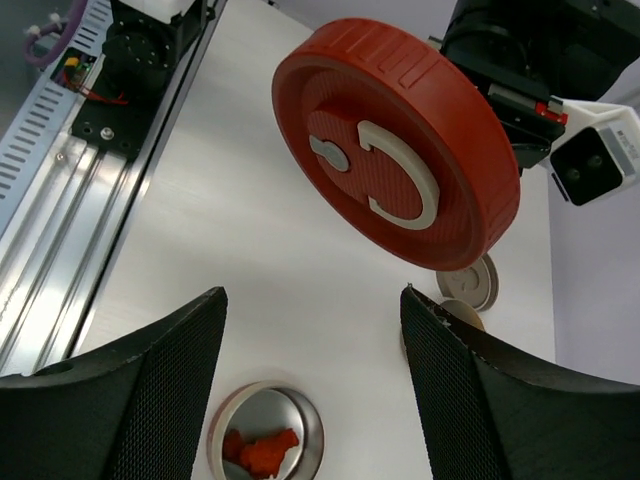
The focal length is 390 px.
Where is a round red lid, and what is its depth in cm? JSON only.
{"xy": [387, 129], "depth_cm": 14.5}
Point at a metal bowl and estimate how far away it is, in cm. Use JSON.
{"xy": [263, 409], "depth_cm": 42.1}
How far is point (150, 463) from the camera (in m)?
0.082
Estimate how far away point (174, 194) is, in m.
0.454
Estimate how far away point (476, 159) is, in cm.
12.0
